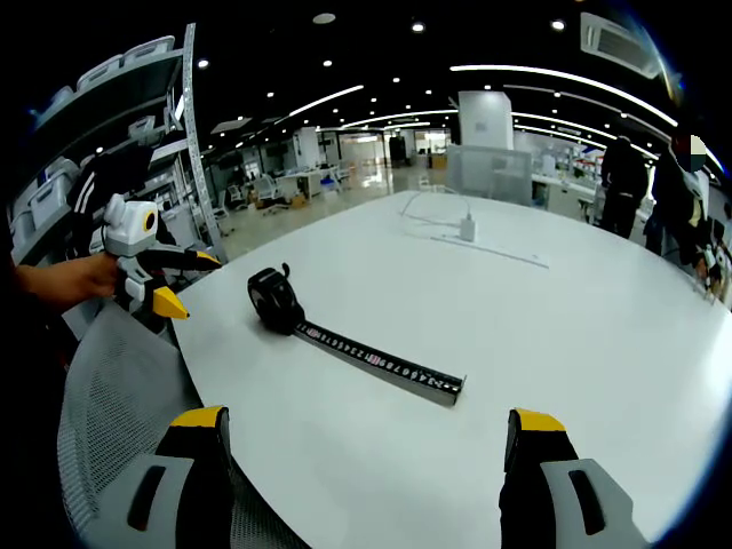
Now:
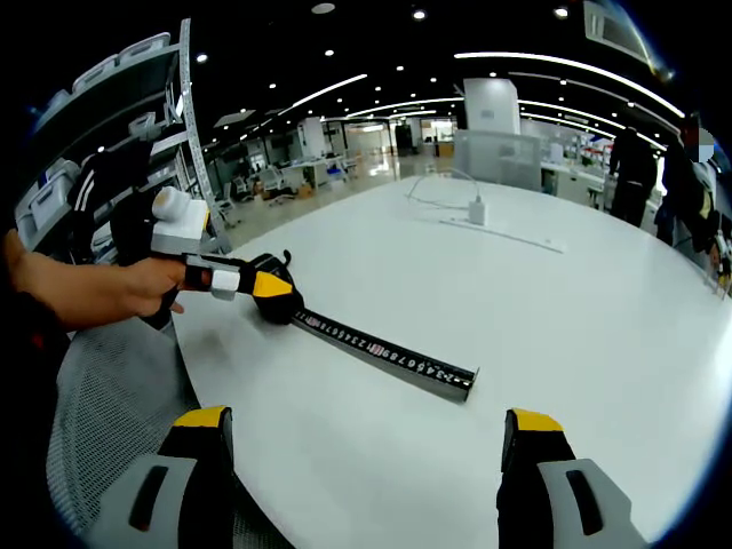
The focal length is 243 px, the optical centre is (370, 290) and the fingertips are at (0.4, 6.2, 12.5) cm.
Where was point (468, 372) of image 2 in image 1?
[456, 378]
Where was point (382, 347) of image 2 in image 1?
[379, 357]
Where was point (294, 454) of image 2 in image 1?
[296, 454]
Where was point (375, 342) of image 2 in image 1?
[372, 352]
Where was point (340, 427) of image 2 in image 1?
[340, 429]
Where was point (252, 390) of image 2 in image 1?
[254, 395]
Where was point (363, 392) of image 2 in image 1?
[361, 398]
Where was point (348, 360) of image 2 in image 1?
[346, 369]
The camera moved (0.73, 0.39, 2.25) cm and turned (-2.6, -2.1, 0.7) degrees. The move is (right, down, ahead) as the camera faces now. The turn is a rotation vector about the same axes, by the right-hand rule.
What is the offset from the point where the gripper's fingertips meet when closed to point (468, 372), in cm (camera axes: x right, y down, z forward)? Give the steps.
Same point in image 1: (456, 378)
Lens distortion: small
Corrected for the turn = (456, 378) rotated by (2.6, 2.1, -0.7) degrees = (466, 366)
Parallax in y = 366 - 372 = -6 px, too small to triangulate
Depth by eye ~ 19.9 cm
Right of the camera ~ 8.9 cm
Down from the camera ~ 7.4 cm
From the fingertips = (right, down, depth) - fingertips = (8.9, 7.4, 19.9) - (0.4, 6.2, 12.5) = (8.5, 1.2, 7.4) cm
Between the fingers? no
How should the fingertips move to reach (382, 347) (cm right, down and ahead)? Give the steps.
Same point in image 1: (379, 357)
Lens distortion: small
Corrected for the turn = (379, 357) rotated by (2.6, 2.1, -0.7) degrees = (389, 345)
Parallax in x = 389 - 382 = 7 px, too small to triangulate
Depth by eye ~ 24.5 cm
Right of the camera = (x - centre x) * depth / focal length = (382 - 370) * 24.5 / 243 = 1.2 cm
Down from the camera = (y - centre y) * depth / focal length = (347 - 290) * 24.5 / 243 = 5.7 cm
From the fingertips = (right, down, depth) - fingertips = (1.2, 5.7, 24.5) - (0.4, 6.2, 12.5) = (0.8, -0.5, 12.0) cm
Between the fingers? no
